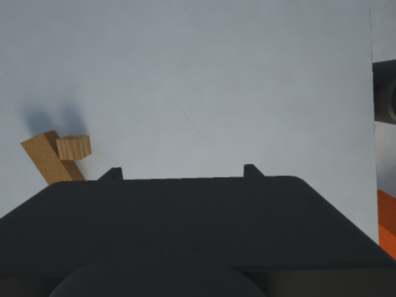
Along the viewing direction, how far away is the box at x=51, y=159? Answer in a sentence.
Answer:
The box at x=51, y=159 sits about 28.1cm away.
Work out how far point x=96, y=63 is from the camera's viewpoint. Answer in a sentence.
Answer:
Its depth is about 26.4cm.
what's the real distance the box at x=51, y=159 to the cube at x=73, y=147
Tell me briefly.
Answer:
4.5cm
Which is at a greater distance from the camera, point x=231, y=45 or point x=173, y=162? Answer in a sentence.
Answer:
Point x=173, y=162 is further away.
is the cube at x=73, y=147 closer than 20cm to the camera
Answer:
No.
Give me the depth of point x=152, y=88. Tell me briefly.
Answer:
Roughly 27.1cm.
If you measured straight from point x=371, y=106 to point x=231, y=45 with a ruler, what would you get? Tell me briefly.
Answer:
About 21.0cm.
